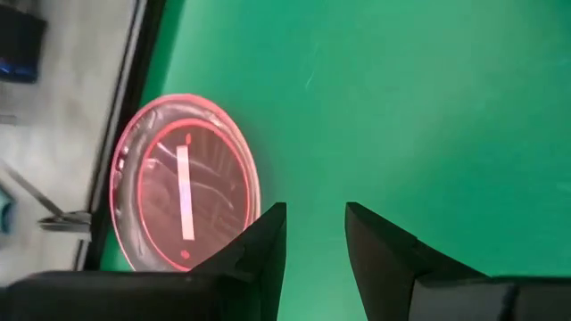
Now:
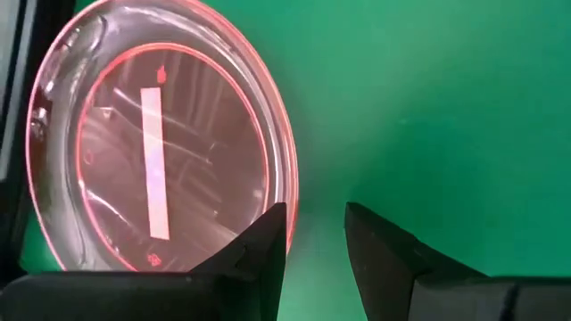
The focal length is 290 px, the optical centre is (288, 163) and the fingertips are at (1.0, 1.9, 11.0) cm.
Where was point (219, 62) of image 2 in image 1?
[216, 132]
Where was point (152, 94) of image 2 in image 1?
[183, 150]
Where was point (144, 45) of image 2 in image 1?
[177, 123]
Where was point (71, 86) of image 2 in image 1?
[137, 148]
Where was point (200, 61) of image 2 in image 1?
[209, 130]
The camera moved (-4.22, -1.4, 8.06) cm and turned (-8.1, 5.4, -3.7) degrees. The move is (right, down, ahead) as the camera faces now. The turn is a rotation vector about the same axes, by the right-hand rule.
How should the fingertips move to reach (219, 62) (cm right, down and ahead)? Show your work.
Same point in image 1: (216, 132)
Lens distortion: small
Corrected for the turn = (216, 132) rotated by (8.1, -5.4, 3.7) degrees = (187, 82)
Disparity in x = 187 - 219 = -32 px
Pixels from centre = 187 - 288 = -101 px
Depth = (focal length × move right - pixels from centre × move ahead) / disparity = (290 × (-4.22) - (-101) × 8.06) / (-32) = (-1223.8 - (-814.06)) / (-32) = -409.74 / (-32) = 12.8 cm
Right of the camera = (x - centre x) × depth / focal length = (219 - 288) × 12.8 / 290 = -3.0 cm
Down from the camera = (y - centre y) × depth / focal length = (62 - 163) × 12.8 / 290 = -4.5 cm
From the fingertips = (right, down, depth) - fingertips = (-3.0, -4.5, 12.8) - (1.0, 1.9, 11.0) = (-4.0, -6.4, 1.8) cm
Would closing now pinch that exact spot? no
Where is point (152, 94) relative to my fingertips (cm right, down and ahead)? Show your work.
Same point in image 1: (183, 150)
Lens distortion: small
Corrected for the turn = (183, 150) rotated by (8.1, -5.4, 3.7) degrees = (151, 99)
Disparity in y = 99 - 94 = 5 px, too small to triangulate
Estimated depth ≈ 14.1 cm
Right of the camera = (x - centre x) × depth / focal length = (152 - 288) × 14.1 / 290 = -6.6 cm
Down from the camera = (y - centre y) × depth / focal length = (94 - 163) × 14.1 / 290 = -3.4 cm
From the fingertips = (right, down, depth) - fingertips = (-6.6, -3.4, 14.1) - (1.0, 1.9, 11.0) = (-7.6, -5.3, 3.1) cm
Would closing now pinch that exact spot? no
